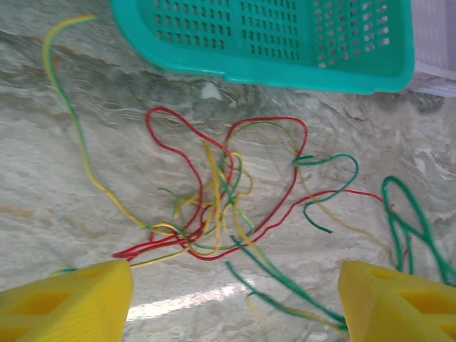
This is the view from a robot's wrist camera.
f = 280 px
[request] Can you tell me how I should move the hand, sideways, vertically and forward or back, to get to the teal basket @ (331,45)?
[reply] 10.8 centimeters right, 6.4 centimeters up and 27.6 centimeters forward, gripper frame.
